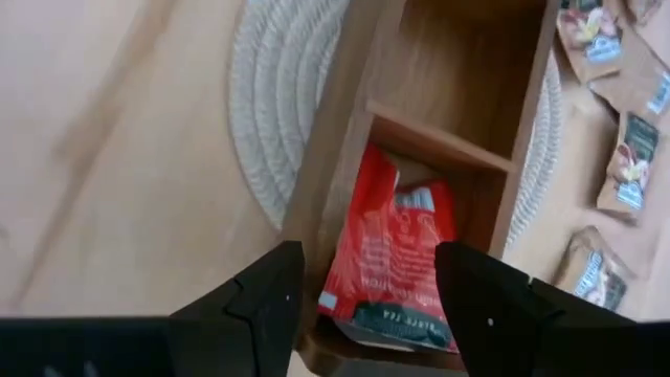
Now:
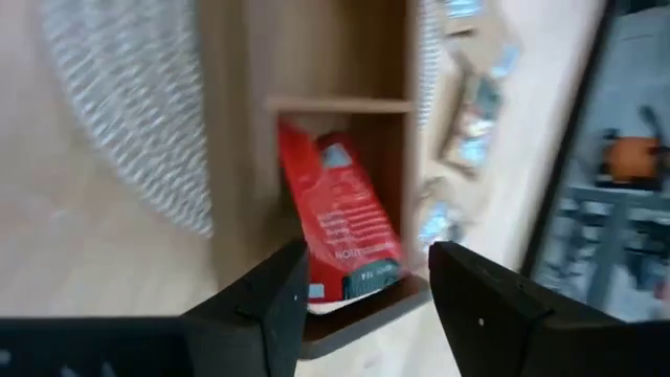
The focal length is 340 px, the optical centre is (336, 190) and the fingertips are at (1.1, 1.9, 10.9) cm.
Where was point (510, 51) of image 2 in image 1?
[661, 84]
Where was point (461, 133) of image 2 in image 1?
[614, 177]
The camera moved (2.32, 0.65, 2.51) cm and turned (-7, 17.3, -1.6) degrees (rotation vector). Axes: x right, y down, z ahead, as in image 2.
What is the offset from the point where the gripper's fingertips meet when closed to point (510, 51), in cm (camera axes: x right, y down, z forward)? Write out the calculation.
Same point in image 1: (661, 84)
Lens distortion: small
With the camera's turn undone = (661, 84) rotated by (7, -17.3, 1.6) degrees = (516, 69)
Shift in y = 69 - 51 = 18 px
Pixels from centre = 69 - 190 = -121 px
Depth = (focal length × move down - pixels from centre × move ahead) / shift = (340 × 0.65 - (-121) × 2.51) / 18 = (221 - (-303.71)) / 18 = 524.71 / 18 = 29.2 cm
Right of the camera ≈ 15.1 cm
Down from the camera ≈ -12.0 cm
Offset = (right, down, depth) - fingertips = (15.1, -12.0, 29.2) - (1.1, 1.9, 10.9) = (14.0, -13.9, 18.3) cm
Would closing now pinch that exact spot? no
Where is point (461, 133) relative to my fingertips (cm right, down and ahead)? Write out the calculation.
Same point in image 1: (614, 177)
Lens distortion: small, but the shift is too small to rely on once the turn is undone
Depth by eye ≈ 25.5 cm
Right of the camera = (x - centre x) × depth / focal length = (461 - 336) × 25.5 / 340 = 9.4 cm
Down from the camera = (y - centre y) × depth / focal length = (133 - 190) × 25.5 / 340 = -4.3 cm
Offset = (right, down, depth) - fingertips = (9.4, -4.3, 25.5) - (1.1, 1.9, 10.9) = (8.3, -6.2, 14.6) cm
Would closing now pinch that exact spot? no
